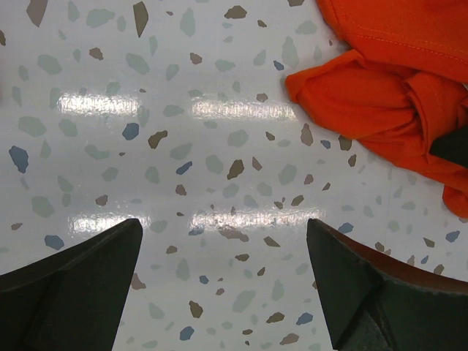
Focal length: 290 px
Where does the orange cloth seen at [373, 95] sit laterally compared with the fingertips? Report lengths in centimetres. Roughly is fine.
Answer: 13 right
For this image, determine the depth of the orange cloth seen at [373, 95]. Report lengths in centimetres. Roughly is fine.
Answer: 24
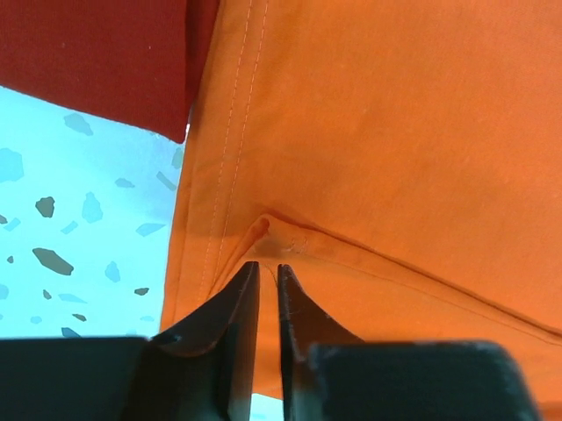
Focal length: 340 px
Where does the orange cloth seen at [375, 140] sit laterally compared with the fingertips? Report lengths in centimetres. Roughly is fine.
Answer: 5 right
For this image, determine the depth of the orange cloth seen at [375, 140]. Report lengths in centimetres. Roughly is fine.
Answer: 14
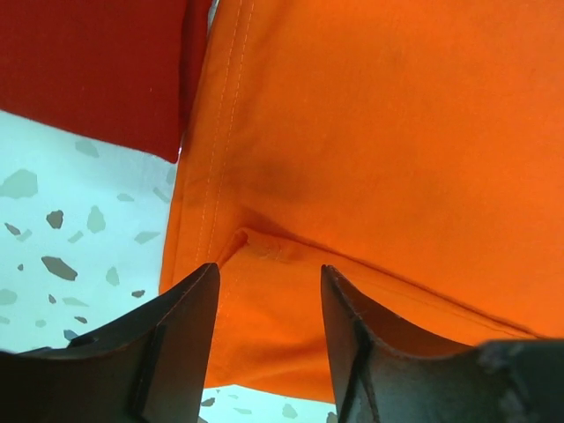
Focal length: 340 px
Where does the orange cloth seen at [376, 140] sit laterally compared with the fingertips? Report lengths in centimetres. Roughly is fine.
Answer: 5 right
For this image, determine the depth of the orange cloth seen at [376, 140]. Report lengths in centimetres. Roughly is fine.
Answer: 17
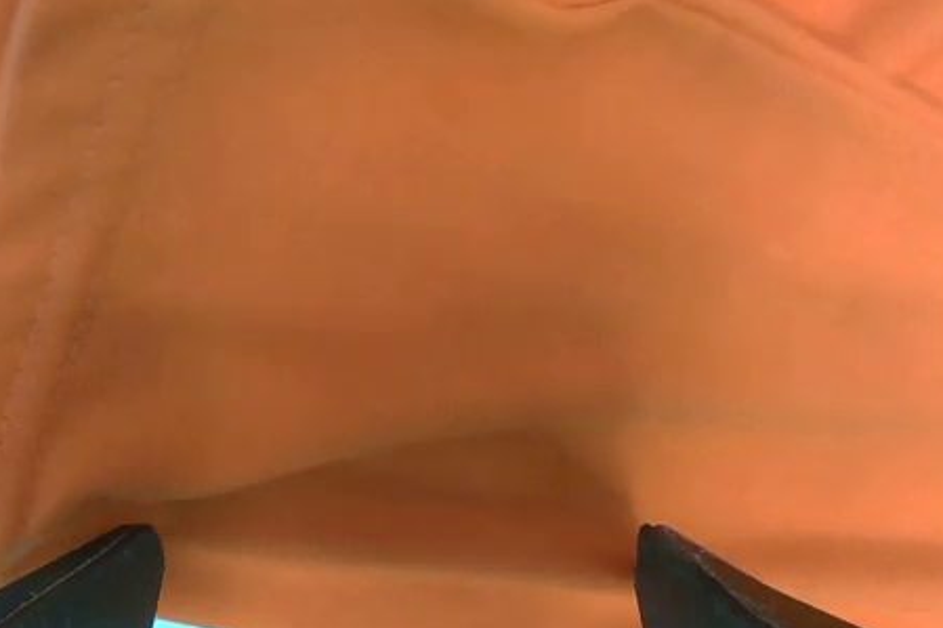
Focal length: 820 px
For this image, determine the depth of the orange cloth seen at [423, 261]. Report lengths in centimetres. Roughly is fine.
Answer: 13
